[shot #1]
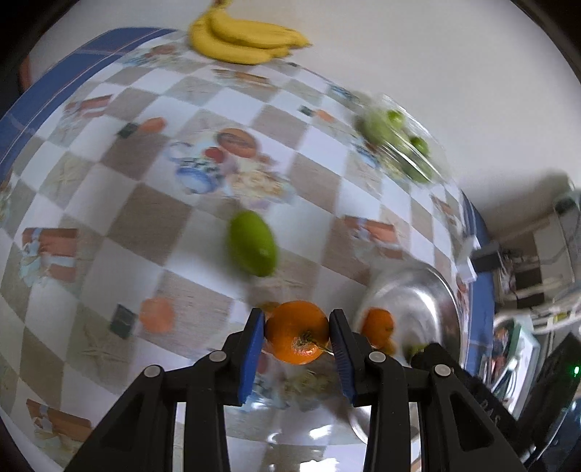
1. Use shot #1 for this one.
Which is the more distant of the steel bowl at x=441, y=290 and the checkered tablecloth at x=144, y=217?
The steel bowl
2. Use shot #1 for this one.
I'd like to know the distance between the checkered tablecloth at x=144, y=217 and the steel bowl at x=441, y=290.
0.36 metres
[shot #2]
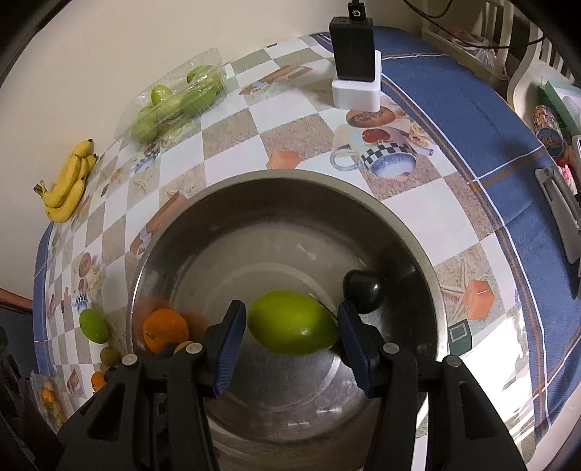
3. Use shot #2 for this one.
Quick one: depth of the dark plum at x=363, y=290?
0.12 metres
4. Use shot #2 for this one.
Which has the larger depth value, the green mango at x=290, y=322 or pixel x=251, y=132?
Pixel x=251, y=132
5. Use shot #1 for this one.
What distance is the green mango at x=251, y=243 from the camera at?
0.17 metres
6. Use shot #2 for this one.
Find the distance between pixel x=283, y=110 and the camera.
0.21 metres
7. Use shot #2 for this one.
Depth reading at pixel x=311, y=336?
0.12 metres
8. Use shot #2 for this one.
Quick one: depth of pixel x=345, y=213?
0.14 metres
